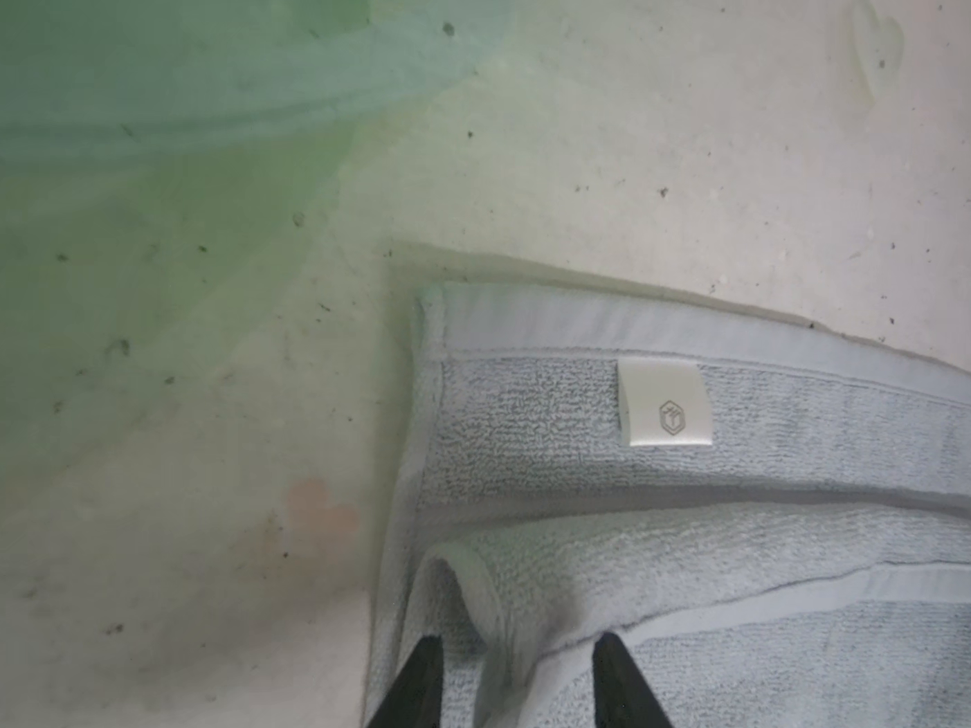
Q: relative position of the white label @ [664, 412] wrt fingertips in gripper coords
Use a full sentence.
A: Along the gripper's own axes, the white label @ [664, 412] is offset from the fingertips by 1.7 inches to the right, 0.9 inches up and 2.3 inches forward.
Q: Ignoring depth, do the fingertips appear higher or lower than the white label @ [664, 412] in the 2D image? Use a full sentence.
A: The fingertips are lower in the 2D image.
